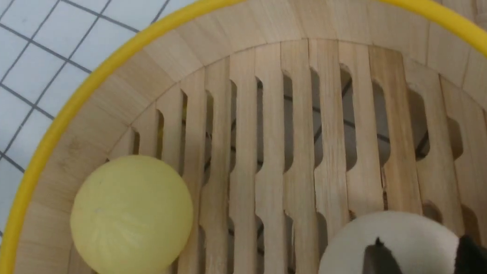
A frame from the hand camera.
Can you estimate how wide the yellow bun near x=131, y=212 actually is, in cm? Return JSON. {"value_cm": 5}
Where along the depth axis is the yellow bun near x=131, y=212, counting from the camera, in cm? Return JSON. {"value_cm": 17}
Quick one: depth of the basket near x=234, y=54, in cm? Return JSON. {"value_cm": 22}
